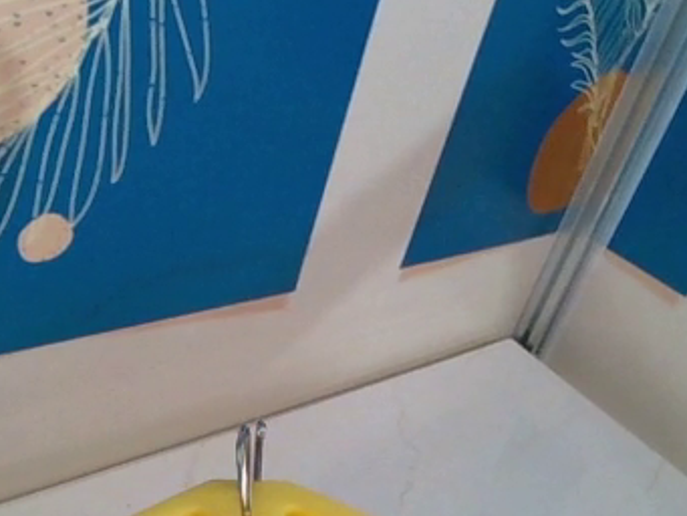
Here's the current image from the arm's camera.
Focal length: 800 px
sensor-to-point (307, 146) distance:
0.582 m.
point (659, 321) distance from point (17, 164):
0.700 m.
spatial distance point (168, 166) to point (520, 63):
0.343 m.
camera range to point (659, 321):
0.890 m.
